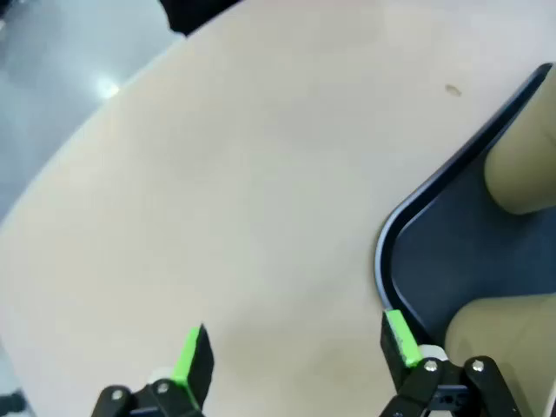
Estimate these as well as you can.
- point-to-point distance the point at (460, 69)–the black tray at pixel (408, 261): 19.0 centimetres
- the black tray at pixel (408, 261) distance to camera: 22.5 centimetres
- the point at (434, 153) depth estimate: 23.7 centimetres
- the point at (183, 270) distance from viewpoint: 25.7 centimetres
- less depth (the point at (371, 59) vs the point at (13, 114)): The point at (371, 59)
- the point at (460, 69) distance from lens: 24.5 centimetres
